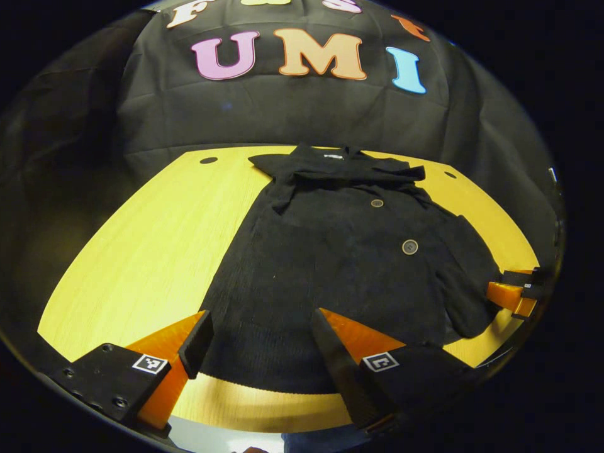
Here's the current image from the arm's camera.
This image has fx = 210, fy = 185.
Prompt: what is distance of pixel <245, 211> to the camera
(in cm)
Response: 29.0 cm.

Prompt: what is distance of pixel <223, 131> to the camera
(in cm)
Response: 68.0 cm.

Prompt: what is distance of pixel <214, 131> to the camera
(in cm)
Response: 67.5 cm.

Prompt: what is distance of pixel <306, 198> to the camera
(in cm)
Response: 31.3 cm.

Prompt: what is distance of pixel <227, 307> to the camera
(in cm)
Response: 16.3 cm.

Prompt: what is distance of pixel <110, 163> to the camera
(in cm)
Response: 51.2 cm.

